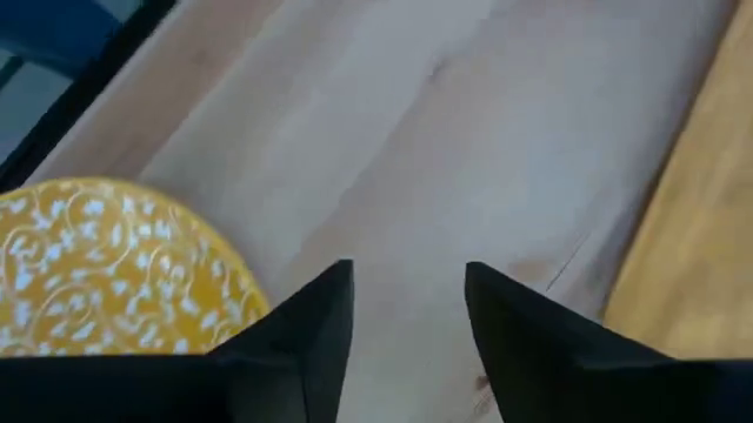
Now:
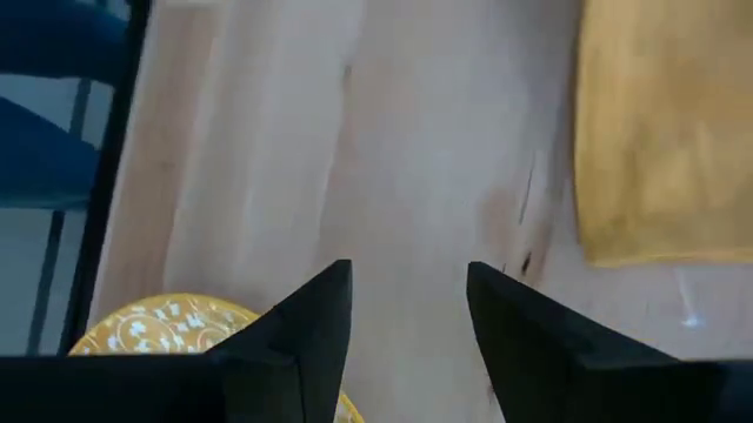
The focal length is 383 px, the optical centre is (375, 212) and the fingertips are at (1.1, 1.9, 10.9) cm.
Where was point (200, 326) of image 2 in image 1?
[166, 237]
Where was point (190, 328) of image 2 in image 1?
[153, 234]
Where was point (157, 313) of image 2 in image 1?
[125, 201]
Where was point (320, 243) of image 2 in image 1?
[321, 230]
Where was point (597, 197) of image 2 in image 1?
[630, 312]
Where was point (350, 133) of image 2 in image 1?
[406, 132]
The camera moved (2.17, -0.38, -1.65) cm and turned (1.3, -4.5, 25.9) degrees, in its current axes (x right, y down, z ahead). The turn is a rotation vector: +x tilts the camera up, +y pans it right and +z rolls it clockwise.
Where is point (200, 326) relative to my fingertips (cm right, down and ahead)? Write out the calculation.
In image 1: (166, 237)
Lens distortion: small
Corrected for the turn = (166, 237) rotated by (-1.3, 4.5, -25.9) degrees = (234, 324)
Shift in x = 234 − 200 = 34 px
Pixels from centre = 234 − 375 = -141 px
Depth = (focal length × move right − pixels from centre × move ahead) ÷ shift = (383 × 2.17 − (-141) × (-1.65)) ÷ 34 = (831.11 − 232.65) ÷ 34 = 598.46 ÷ 34 = 17.6 cm
Right of the camera = (x − centre x) × depth ÷ focal length = (200 − 375) × 17.6 ÷ 383 = -8.0 cm
Down from the camera = (y − centre y) × depth ÷ focal length = (326 − 212) × 17.6 ÷ 383 = 5.2 cm
From the fingertips = (right, down, depth) − fingertips = (-8.0, 5.2, 17.6) − (1.1, 1.9, 10.9) = (-9.1, 3.3, 6.7) cm
Would closing now pinch that exact spot? no
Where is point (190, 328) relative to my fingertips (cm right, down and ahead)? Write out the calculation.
In image 1: (153, 234)
Lens distortion: small
Corrected for the turn = (153, 234) rotated by (-1.3, 4.5, -25.9) degrees = (222, 326)
Shift in x = 222 − 190 = 32 px
Pixels from centre = 222 − 375 = -153 px
Depth = (focal length × move right − pixels from centre × move ahead) ÷ shift = (383 × 2.17 − (-153) × (-1.65)) ÷ 32 = (831.11 − 252.45) ÷ 32 = 578.66 ÷ 32 = 18.1 cm
Right of the camera ≈ -8.9 cm
Down from the camera ≈ 5.5 cm
From the fingertips = (right, down, depth) − fingertips = (-8.9, 5.5, 18.1) − (1.1, 1.9, 10.9) = (-10.0, 3.6, 7.2) cm
Would closing now pinch that exact spot? no
